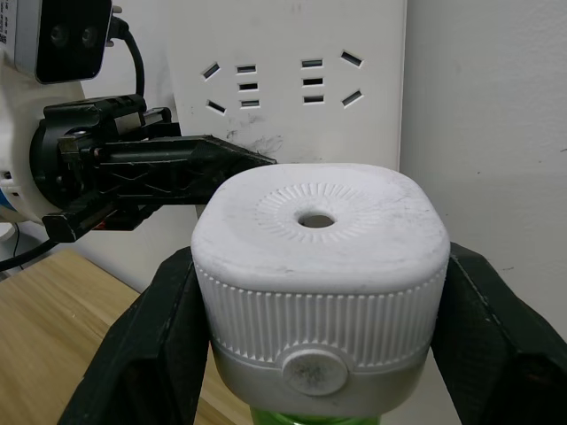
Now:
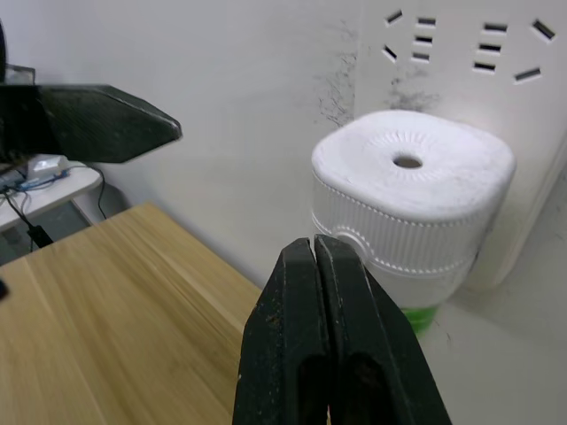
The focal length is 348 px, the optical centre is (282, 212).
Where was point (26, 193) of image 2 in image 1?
out of view
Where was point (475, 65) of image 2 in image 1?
[305, 99]
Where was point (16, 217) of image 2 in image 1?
out of view
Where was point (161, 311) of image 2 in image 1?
[81, 359]
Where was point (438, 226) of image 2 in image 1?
moved
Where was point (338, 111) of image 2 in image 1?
hidden
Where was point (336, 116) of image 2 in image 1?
hidden
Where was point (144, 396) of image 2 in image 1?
out of view
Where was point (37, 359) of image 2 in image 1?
out of view
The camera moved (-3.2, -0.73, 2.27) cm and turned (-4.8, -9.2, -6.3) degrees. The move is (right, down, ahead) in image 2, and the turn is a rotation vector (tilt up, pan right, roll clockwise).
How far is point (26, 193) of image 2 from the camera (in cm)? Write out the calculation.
In image 1: out of view, so can't triangulate
Depth by eye ≈ 73.7 cm
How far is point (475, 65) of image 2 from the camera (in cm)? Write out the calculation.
In image 1: (305, 99)
Lens distortion: small
Corrected for the turn = (305, 99) rotated by (4.8, 9.2, 6.3) degrees = (379, 69)
Shift in x = 379 − 475 = -96 px
Pixels from centre = 379 − 282 = 97 px
Depth = (focal length × move right − pixels from centre × move ahead) / shift = (348 × (-3.2) − 97 × 2.27) / (-96) = (-1113.6 − 220.19) / (-96) = -1333.79 / (-96) = 13.9 cm
